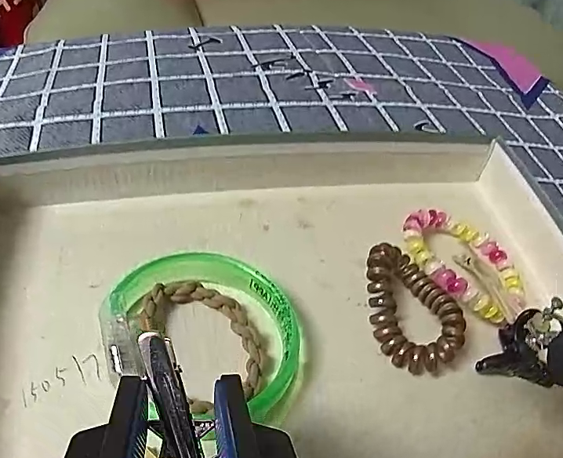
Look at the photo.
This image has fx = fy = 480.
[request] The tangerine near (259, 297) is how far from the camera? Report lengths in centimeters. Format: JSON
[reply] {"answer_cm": null}
[request] what is distance of the point at (192, 165) to the camera
Report lengths in centimeters. Format: JSON
[reply] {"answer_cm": 23.5}
[request] In this picture, how far from the camera is the cream tray near (239, 176)? Report lengths in centimeters. Format: JSON
[reply] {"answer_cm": 24.6}
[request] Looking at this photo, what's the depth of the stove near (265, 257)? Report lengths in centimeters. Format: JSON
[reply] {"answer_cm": null}
